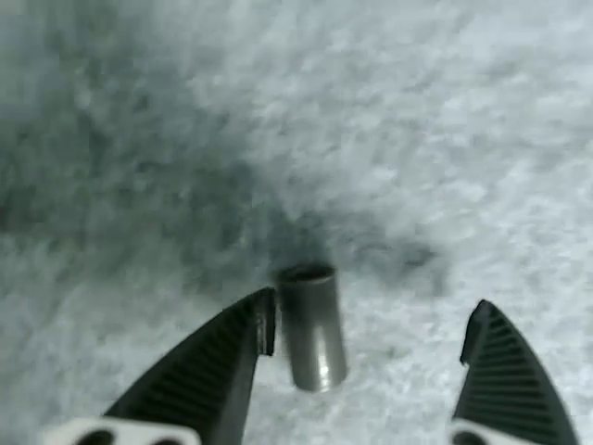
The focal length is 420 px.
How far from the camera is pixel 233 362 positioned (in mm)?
95

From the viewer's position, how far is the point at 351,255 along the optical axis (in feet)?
0.426

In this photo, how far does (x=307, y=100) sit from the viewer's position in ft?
0.398

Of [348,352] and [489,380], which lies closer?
[489,380]

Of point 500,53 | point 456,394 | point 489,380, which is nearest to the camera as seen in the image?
point 489,380

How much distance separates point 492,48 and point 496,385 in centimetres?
8.8

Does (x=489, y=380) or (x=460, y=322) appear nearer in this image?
(x=489, y=380)

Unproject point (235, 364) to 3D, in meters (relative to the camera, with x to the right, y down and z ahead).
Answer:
(-0.016, 0.032, 0.095)

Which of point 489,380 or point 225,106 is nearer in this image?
point 489,380

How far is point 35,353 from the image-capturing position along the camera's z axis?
140mm

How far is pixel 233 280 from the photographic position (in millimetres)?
132

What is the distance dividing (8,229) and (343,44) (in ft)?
0.390

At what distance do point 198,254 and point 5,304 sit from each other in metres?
0.068

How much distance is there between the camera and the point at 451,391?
137 millimetres

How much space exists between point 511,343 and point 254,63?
0.327 ft

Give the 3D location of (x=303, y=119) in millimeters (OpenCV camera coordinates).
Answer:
(-1, -30, 122)

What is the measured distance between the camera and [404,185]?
0.410ft

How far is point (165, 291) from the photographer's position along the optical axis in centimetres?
13.4

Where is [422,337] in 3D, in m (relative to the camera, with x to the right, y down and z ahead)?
(0.037, 0.037, 0.134)

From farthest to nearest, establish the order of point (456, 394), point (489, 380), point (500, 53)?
1. point (456, 394)
2. point (500, 53)
3. point (489, 380)

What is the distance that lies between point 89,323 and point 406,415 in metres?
0.108

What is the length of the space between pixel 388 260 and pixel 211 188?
0.193ft

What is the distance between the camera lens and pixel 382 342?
135 millimetres
